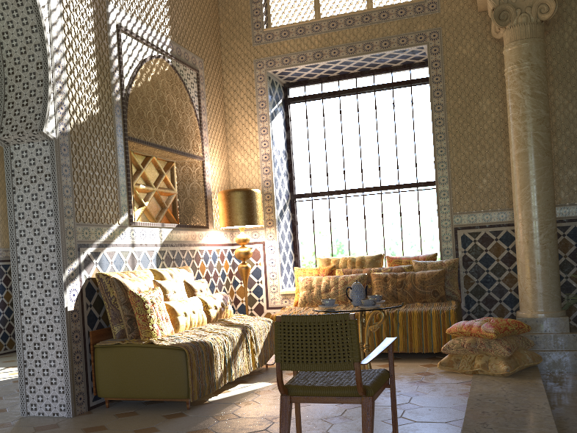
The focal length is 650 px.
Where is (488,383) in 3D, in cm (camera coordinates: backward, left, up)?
(-764, -236, -197)

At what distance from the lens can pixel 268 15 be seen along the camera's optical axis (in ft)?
39.8

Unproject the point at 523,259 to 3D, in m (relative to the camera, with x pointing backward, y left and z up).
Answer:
(-9.57, -3.43, -0.64)

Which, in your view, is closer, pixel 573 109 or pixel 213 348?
pixel 213 348

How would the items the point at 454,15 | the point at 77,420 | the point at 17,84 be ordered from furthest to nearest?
the point at 454,15 → the point at 17,84 → the point at 77,420

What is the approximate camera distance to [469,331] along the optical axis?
330 inches

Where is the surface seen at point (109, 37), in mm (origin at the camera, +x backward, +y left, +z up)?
(-8515, 2325, 2312)

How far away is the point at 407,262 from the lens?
10.7m

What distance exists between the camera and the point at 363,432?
184 inches

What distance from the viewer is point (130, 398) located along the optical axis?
7237 millimetres

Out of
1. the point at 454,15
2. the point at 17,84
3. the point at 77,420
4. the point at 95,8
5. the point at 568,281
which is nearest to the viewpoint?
the point at 77,420

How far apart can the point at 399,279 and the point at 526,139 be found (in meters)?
2.76

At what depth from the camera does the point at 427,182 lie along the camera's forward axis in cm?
1183

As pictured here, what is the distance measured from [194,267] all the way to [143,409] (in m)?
3.35

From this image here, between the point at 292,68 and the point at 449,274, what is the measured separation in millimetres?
4575

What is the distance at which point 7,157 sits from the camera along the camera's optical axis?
7377 mm

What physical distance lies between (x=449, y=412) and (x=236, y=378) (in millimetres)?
2875

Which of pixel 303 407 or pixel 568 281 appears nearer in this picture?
pixel 303 407

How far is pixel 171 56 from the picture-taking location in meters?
10.1

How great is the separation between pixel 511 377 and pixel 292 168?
20.0 feet

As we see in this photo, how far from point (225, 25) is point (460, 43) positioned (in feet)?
13.8

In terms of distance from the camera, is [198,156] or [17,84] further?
[198,156]

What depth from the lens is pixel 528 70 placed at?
9598mm
